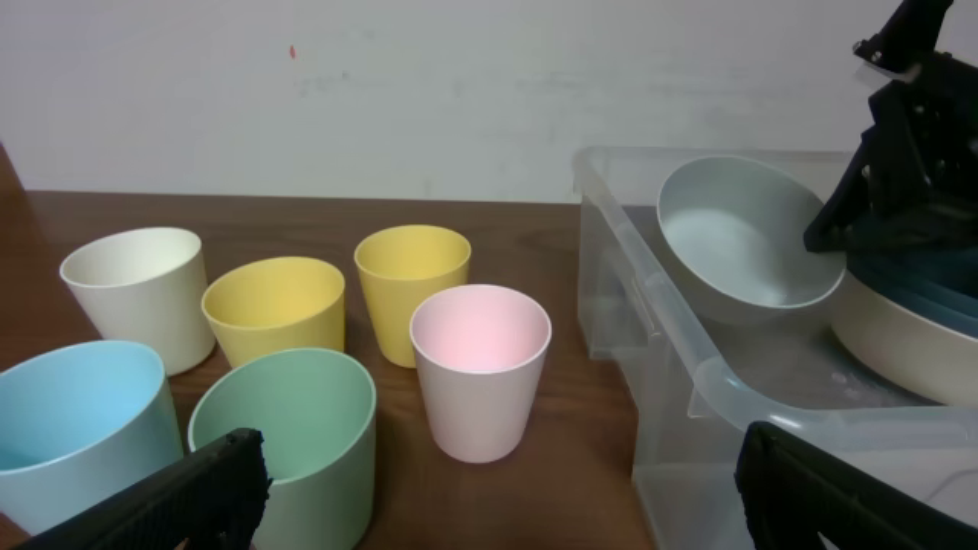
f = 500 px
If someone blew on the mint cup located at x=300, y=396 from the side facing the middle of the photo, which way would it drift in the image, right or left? Left.
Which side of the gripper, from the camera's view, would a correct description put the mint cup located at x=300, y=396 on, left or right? Left.
